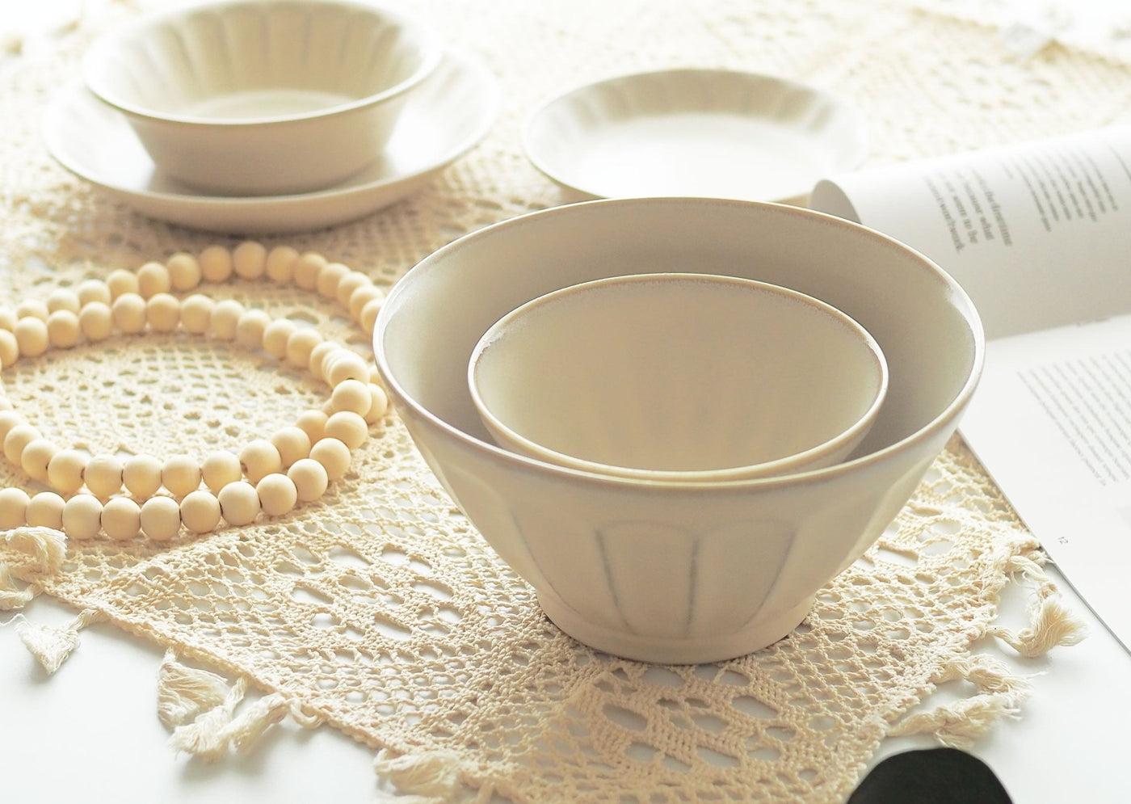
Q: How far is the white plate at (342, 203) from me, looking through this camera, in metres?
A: 0.751 metres
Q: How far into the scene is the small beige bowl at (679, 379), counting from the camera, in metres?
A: 0.582 metres
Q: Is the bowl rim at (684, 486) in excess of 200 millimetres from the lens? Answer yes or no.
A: yes
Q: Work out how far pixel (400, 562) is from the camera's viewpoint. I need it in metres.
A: 0.584 metres
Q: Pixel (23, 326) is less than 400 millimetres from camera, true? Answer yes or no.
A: no
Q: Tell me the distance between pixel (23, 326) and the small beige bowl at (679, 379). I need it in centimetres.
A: 26.6 centimetres
